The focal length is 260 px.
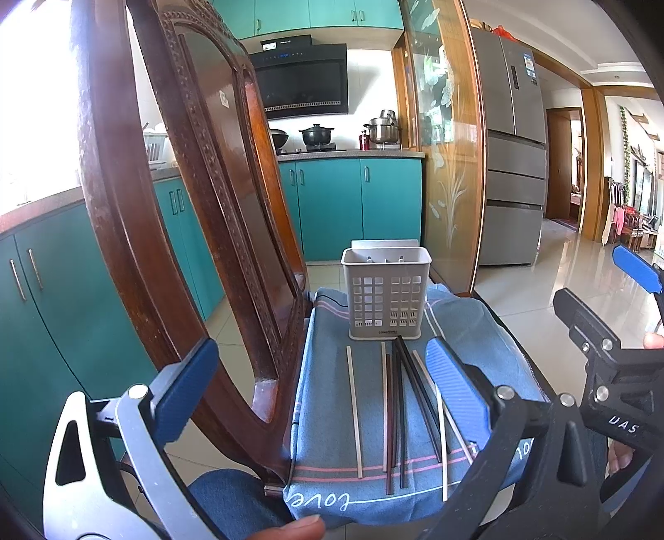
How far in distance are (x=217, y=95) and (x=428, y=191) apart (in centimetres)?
161.5

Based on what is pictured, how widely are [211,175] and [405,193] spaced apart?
5.338 ft

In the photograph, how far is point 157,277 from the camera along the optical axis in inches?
4.74

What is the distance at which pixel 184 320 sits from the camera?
0.137 metres

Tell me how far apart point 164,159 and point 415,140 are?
166.9 cm

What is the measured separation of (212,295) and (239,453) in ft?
4.082

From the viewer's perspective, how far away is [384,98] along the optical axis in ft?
5.944

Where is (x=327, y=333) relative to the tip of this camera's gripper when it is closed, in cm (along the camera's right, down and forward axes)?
(1.1, 8.6, 32.7)

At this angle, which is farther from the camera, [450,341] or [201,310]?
[201,310]

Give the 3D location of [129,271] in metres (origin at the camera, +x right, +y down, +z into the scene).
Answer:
(-0.101, 0.002, 0.105)

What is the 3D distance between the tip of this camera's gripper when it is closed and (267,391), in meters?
0.166

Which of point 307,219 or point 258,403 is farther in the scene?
point 307,219

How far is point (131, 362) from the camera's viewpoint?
25.45 inches

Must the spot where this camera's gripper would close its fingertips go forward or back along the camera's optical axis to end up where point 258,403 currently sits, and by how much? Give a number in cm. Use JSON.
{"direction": "forward", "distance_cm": 10.4}

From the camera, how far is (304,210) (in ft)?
5.565

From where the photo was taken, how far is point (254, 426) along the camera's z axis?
0.183 meters

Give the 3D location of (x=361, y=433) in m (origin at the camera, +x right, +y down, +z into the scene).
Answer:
(0.051, 0.213, 0.276)

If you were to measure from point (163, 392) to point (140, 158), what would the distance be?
0.405ft

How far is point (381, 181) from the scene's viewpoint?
1.602 m

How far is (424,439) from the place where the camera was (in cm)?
25.0

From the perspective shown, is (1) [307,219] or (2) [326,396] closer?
(2) [326,396]

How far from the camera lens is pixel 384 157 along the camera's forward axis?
1.537 metres

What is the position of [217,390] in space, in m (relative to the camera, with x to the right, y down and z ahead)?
(-0.073, 0.085, 0.152)

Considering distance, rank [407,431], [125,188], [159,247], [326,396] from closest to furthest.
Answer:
[125,188]
[159,247]
[407,431]
[326,396]

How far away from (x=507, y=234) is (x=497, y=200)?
0.276 meters

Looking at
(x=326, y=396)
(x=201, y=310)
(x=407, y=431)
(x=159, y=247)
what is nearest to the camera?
(x=159, y=247)

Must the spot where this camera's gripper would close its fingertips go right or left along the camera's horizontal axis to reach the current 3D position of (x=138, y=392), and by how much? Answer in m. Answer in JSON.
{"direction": "left", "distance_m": 0.062}
